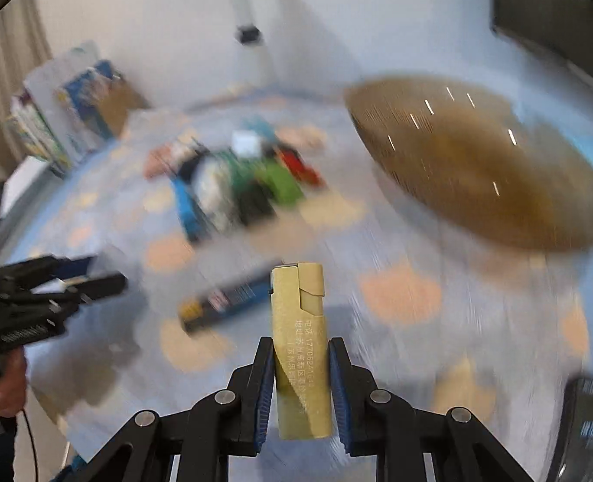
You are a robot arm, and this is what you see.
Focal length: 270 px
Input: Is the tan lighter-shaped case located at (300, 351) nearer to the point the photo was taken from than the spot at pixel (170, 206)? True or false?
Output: true
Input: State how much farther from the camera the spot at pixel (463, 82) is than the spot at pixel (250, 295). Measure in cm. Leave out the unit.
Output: 7.0
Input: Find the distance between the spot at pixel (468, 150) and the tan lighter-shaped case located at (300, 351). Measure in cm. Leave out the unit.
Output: 28.0
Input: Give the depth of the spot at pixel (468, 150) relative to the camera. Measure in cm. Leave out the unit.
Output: 24.4
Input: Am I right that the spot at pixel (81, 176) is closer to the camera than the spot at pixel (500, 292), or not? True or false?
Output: false
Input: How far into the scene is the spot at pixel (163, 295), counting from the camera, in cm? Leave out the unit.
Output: 19.5
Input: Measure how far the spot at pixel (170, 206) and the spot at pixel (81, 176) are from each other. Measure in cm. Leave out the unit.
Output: 37.5
